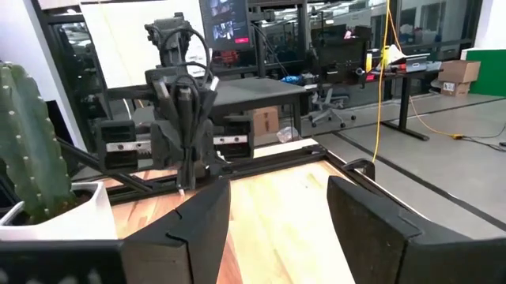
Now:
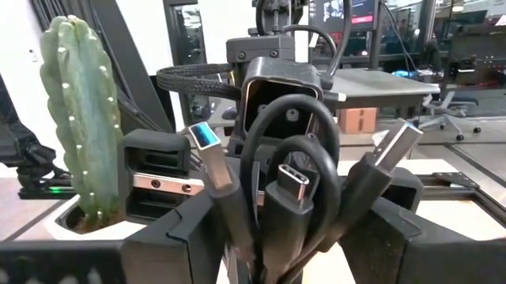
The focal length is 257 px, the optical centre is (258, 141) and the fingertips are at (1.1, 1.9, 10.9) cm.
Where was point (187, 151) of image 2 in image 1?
[133, 125]
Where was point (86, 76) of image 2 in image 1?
[24, 105]
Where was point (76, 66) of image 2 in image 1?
[17, 98]
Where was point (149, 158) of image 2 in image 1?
[112, 133]
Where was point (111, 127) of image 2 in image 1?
[50, 141]
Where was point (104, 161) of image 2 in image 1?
[44, 169]
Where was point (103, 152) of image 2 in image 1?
[43, 162]
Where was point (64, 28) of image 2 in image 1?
[5, 71]
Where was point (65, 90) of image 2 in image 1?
[11, 116]
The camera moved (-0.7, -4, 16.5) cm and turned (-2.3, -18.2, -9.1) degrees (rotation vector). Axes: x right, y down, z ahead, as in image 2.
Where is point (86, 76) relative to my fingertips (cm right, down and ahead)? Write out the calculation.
Match in image 1: (24, 105)
Lens distortion: small
Corrected for the turn = (24, 105) rotated by (2.3, 18.2, 9.1) degrees = (149, 78)
Shift in x = 149 - 86 = 63 px
Pixels from centre = 149 - 258 = -109 px
Depth = (focal length * move right - pixels from centre * move ahead) / shift = (257 * (-0.7) - (-109) * 16.5) / 63 = (-179.9 - (-1798.5)) / 63 = 1618.6 / 63 = 25.7 cm
Right of the camera ~ -17.4 cm
Down from the camera ~ -6.6 cm
From the fingertips = (right, down, depth) - fingertips = (-17.4, -6.6, 25.7) - (1.1, 1.9, 10.9) = (-18.5, -8.5, 14.8) cm
Between the fingers? no
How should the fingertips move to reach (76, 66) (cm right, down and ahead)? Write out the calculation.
Match in image 1: (17, 98)
Lens distortion: small
Corrected for the turn = (17, 98) rotated by (2.3, 18.2, 9.1) degrees = (145, 72)
Shift in x = 145 - 76 = 69 px
Pixels from centre = 145 - 258 = -113 px
Depth = (focal length * move right - pixels from centre * move ahead) / shift = (257 * (-0.7) - (-113) * 16.5) / 69 = (-179.9 - (-1864.5)) / 69 = 1684.6 / 69 = 24.4 cm
Right of the camera ~ -17.5 cm
Down from the camera ~ -7.2 cm
From the fingertips = (right, down, depth) - fingertips = (-17.5, -7.2, 24.4) - (1.1, 1.9, 10.9) = (-18.6, -9.1, 13.5) cm
Between the fingers? no
